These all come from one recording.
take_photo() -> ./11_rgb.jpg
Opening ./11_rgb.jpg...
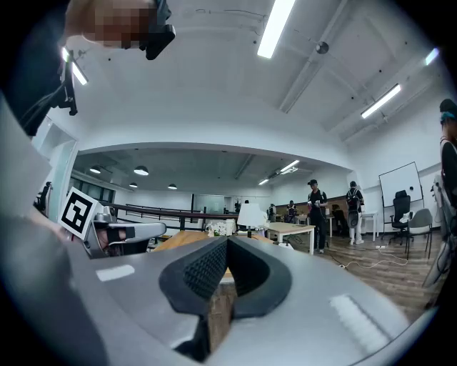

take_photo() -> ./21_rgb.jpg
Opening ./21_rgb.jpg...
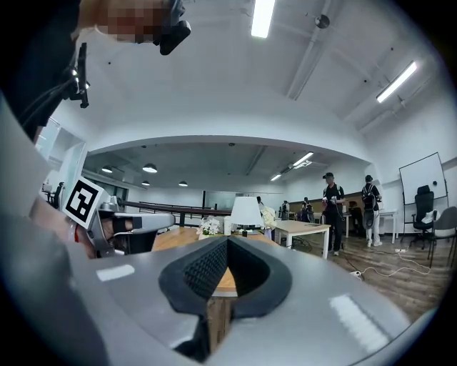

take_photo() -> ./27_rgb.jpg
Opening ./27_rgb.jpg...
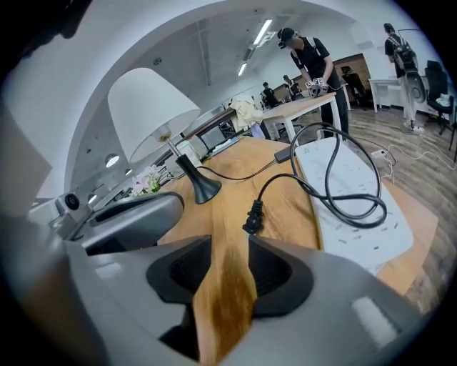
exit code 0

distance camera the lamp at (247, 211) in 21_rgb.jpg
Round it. 0.6 m
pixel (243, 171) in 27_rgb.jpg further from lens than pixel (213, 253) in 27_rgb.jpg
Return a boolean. true
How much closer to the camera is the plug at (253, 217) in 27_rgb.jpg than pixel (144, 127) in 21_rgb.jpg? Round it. 1.5 m
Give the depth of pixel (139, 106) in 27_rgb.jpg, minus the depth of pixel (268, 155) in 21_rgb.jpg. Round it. -4.2 m
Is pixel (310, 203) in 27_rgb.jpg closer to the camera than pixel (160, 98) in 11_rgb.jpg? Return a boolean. true
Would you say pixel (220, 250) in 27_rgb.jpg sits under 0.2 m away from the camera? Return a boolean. true
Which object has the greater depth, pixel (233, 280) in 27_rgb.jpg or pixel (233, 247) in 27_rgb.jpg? pixel (233, 247) in 27_rgb.jpg
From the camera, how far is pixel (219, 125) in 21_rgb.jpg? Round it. 1.6 m
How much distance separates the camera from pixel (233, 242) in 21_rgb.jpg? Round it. 0.1 m
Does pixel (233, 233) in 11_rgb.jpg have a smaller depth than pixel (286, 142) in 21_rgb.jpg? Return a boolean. true
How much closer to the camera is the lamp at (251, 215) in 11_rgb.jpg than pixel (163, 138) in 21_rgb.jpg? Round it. 0.8 m
